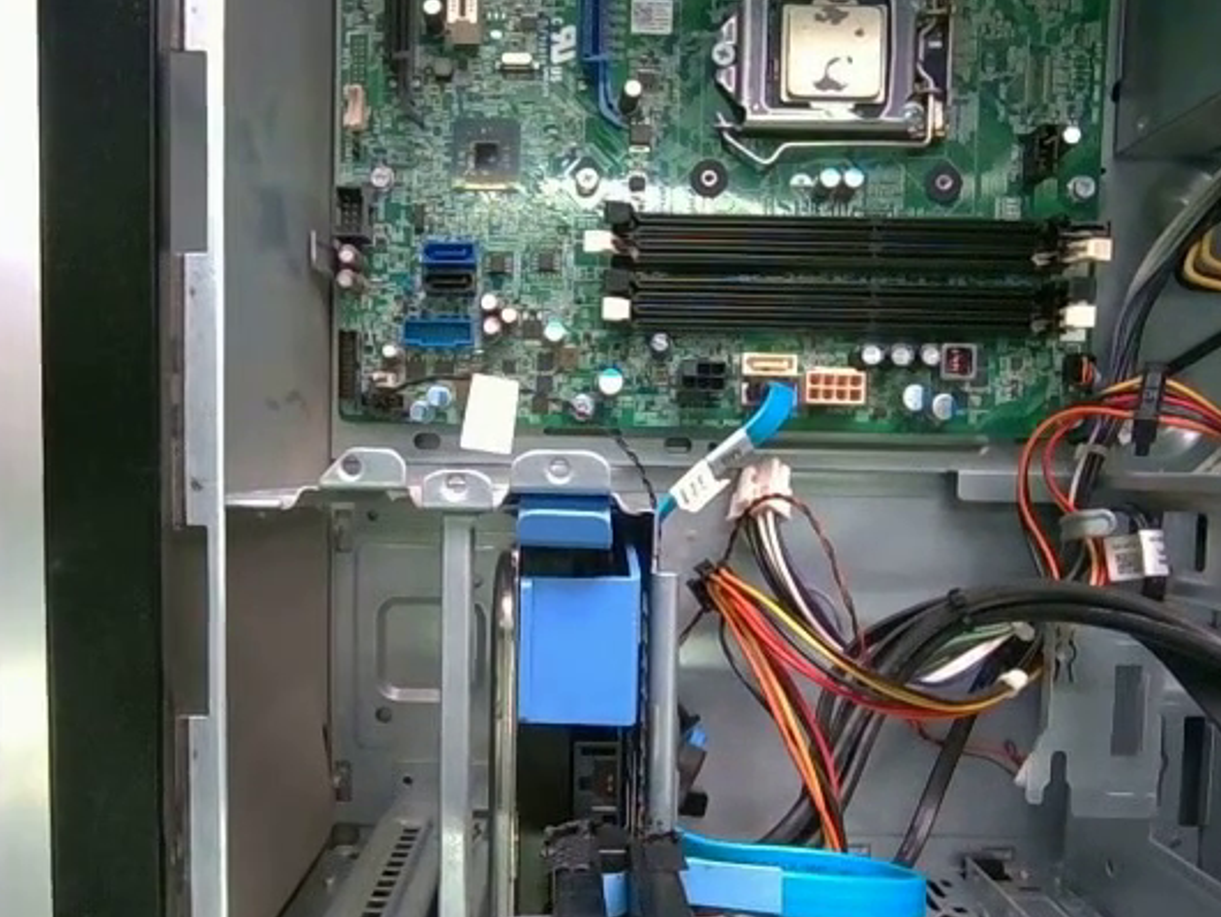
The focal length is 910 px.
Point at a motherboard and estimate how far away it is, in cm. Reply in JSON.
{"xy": [646, 190], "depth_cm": 29.8}
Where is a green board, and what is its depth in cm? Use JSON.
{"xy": [1030, 17], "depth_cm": 29.2}
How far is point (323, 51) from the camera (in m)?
0.291
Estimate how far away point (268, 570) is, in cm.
25.1
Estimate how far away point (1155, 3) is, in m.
0.283
